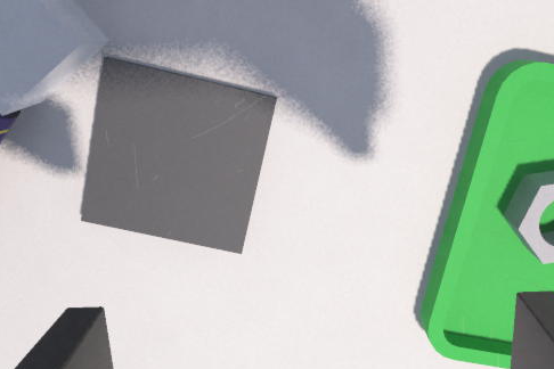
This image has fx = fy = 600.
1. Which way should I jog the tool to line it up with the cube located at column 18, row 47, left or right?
Left
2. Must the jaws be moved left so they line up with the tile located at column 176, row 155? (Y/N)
Y
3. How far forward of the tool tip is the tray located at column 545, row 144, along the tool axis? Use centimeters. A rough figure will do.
Roughly 9 centimeters
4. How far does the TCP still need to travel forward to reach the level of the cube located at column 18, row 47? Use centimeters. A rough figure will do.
Roughly 6 centimeters
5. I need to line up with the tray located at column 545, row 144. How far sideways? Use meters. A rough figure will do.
Right 0.08 meters
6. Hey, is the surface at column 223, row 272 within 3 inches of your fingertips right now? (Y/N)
N
